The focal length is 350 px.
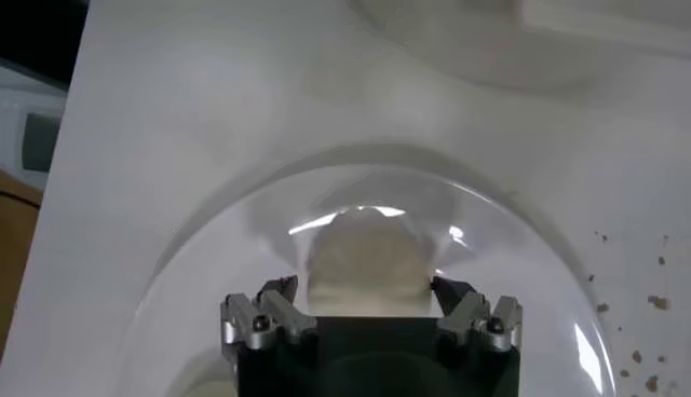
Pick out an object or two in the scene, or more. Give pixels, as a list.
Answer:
- pale dome (367, 264)

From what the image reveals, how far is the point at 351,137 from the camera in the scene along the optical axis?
258mm

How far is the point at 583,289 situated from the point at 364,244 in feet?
0.53

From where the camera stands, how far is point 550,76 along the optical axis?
0.876 ft

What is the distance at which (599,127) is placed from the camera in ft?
0.87

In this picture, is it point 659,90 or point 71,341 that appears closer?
point 71,341

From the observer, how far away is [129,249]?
0.25m

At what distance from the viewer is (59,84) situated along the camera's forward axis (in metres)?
0.68

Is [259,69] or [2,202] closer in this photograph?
[259,69]

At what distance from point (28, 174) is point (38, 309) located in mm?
715

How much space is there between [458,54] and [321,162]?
0.13 metres

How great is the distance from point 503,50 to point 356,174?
0.15m

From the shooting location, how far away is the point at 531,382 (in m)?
0.24

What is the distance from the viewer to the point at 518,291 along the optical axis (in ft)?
0.80

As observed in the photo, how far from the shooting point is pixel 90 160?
0.824 ft

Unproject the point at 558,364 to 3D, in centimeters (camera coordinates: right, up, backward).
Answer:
(14.3, -11.2, -24.0)

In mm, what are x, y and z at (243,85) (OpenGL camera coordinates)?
(-78, 84, -260)
